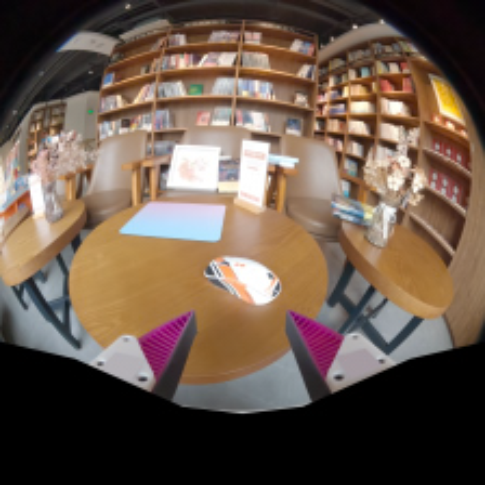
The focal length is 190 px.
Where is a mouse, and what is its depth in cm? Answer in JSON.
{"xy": [243, 278], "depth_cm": 28.0}
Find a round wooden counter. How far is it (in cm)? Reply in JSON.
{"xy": [130, 293], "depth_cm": 25.9}
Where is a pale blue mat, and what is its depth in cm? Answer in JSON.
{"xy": [174, 221], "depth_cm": 46.9}
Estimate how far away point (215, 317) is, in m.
0.251
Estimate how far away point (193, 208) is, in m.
0.551
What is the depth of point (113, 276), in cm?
28.3
